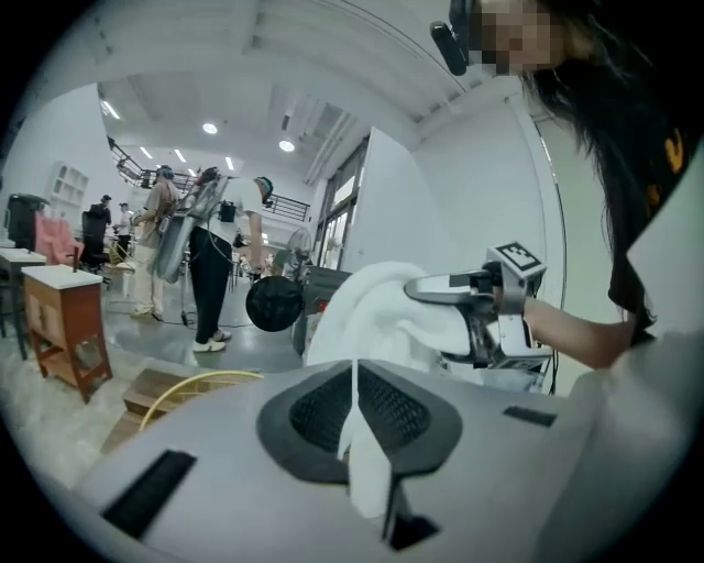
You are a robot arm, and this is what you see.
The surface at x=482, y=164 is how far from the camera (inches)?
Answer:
Somewhere near 34.9 inches.
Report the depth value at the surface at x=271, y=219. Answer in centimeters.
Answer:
The camera is 594.3 centimeters from the surface at x=271, y=219.
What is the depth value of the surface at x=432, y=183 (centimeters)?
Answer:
The surface at x=432, y=183 sits about 130.3 centimeters away.
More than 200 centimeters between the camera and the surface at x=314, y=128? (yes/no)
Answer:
yes
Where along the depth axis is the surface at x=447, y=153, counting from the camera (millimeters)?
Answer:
I'd say 1170 millimeters.
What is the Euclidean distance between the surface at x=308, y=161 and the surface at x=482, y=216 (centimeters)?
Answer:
They're about 682.0 centimeters apart.
